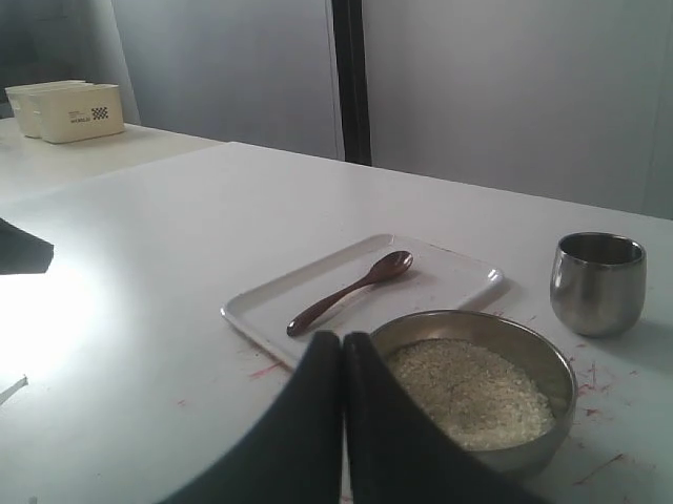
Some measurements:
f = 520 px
The image puts the cup near x=598, y=281 at a depth of 436 mm.
The image puts the bowl near x=547, y=363 at a depth of 343 mm.
The straight-line distance between the point at x=157, y=156 and the cup near x=598, y=281 is 1120 mm.
